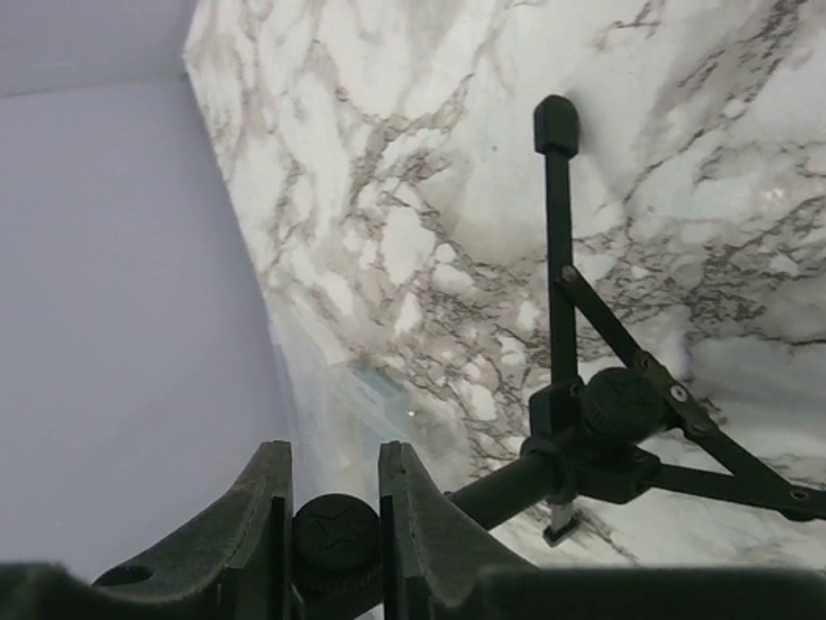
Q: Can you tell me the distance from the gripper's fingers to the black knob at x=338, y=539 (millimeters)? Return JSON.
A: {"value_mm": 22}
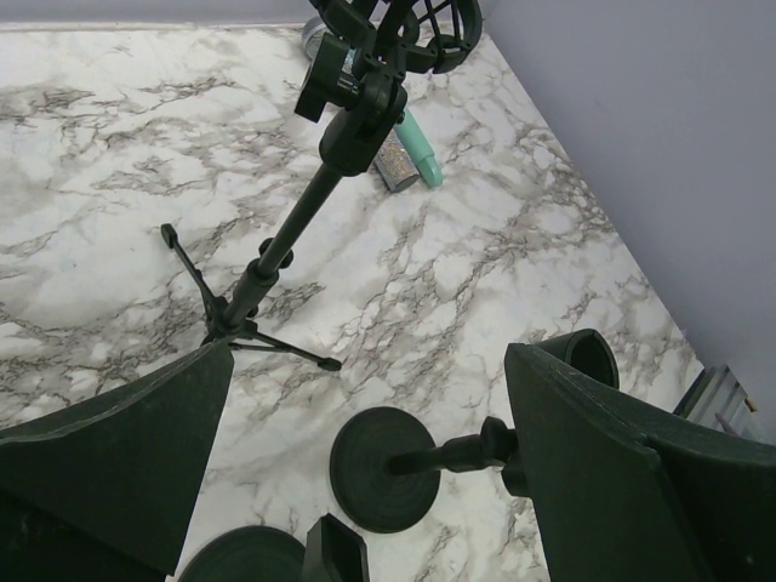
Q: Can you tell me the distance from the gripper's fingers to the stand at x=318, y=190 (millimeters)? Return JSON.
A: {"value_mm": 93}
